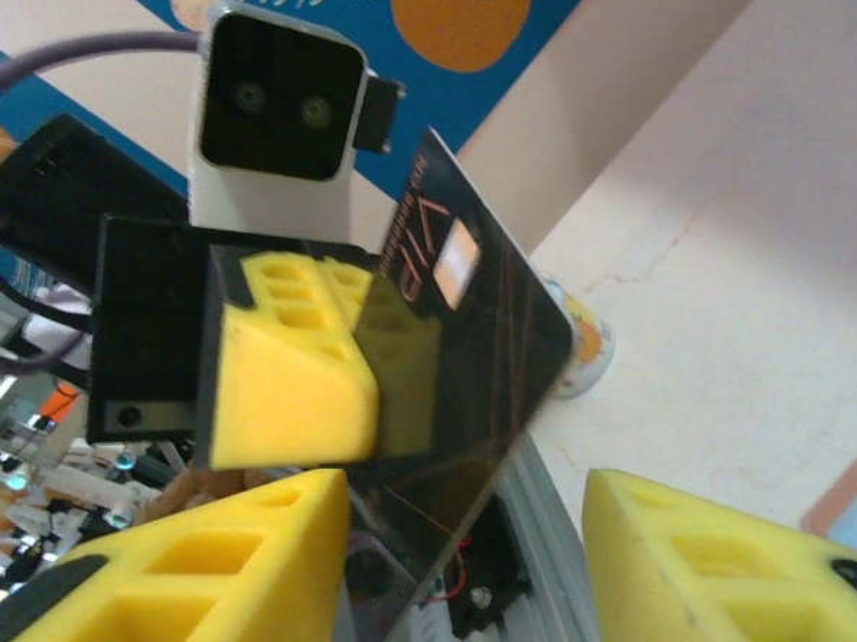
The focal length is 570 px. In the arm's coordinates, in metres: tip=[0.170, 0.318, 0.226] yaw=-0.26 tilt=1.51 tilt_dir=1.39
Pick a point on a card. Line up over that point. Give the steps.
Card: at (462, 325)
Going straight down, the gripper lands at: (466, 498)
Error right in the image: about 0.022 m
Error up in the image: about 0.006 m
Image right, in the arm's axes = (cos(yaw), sin(yaw)) = (cos(-0.26), sin(-0.26)) = (0.966, -0.257)
Image up, in the arm's axes = (-sin(yaw), cos(yaw)) = (0.257, 0.966)
Move = error right * image right + error up * image up = 0.022 * (0.966, -0.257) + 0.006 * (0.257, 0.966) = (0.023, 0.000) m
Target = tip + move = (0.170, 0.318) + (0.023, 0.000) = (0.193, 0.318) m
Distance to move = sqrt(0.023^2 + 0.000^2) = 0.023 m
Lined up already (within 0.02 m)? 0.023 >= 0.02, so no
